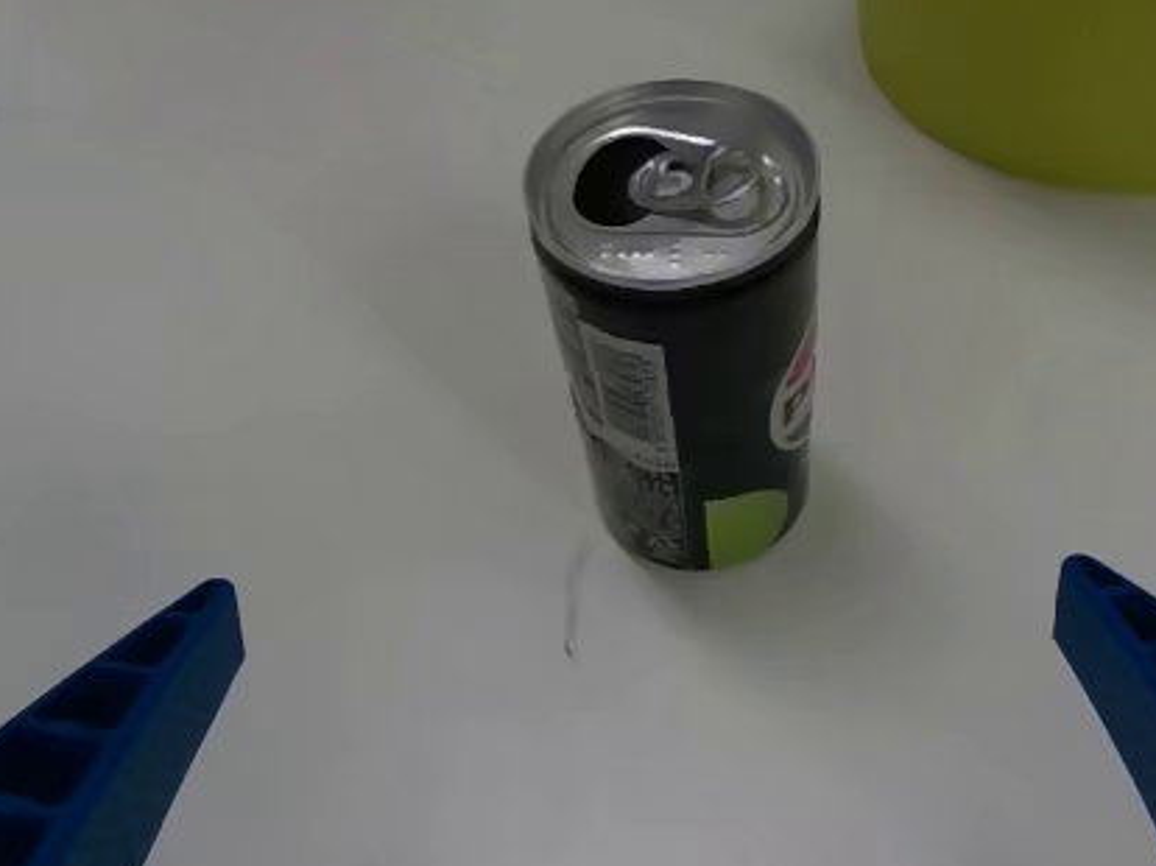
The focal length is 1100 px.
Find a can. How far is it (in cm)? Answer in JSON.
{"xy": [679, 266], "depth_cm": 18.1}
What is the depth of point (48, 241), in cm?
33.2
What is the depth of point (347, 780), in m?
0.217
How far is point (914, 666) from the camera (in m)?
0.229
